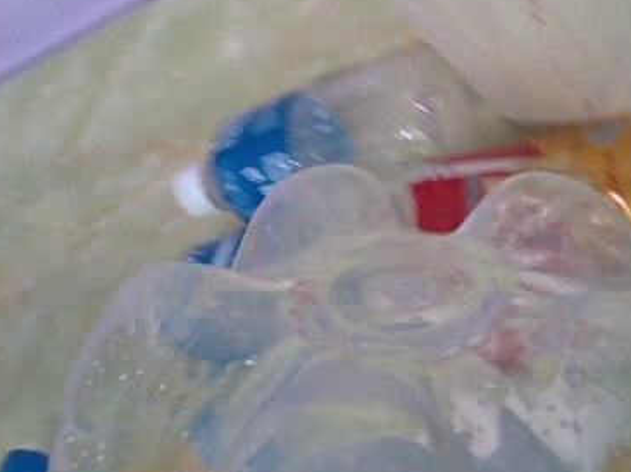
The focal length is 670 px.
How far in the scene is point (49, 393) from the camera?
0.455 meters

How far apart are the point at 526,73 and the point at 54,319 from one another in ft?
1.225

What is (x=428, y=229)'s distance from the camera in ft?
0.858

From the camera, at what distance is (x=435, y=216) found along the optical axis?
0.262 meters

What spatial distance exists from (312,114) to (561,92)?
124 mm

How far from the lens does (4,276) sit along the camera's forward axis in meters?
0.532

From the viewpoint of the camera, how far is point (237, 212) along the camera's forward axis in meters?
0.349

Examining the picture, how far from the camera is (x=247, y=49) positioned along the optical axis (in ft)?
1.497

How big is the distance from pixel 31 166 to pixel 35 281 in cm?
10.8

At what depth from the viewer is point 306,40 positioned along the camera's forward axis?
42.6 centimetres

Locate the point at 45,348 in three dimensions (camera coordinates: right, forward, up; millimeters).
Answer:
(-179, 474, -75)

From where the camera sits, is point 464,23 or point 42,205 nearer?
point 464,23

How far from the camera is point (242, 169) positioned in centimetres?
33.1

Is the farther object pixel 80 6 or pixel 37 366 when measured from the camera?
pixel 80 6

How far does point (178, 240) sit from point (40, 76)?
0.269 metres

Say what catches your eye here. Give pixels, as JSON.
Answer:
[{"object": "clear bottle", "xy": [412, 448]}]

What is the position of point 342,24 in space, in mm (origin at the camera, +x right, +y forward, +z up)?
(17, 411, 130)
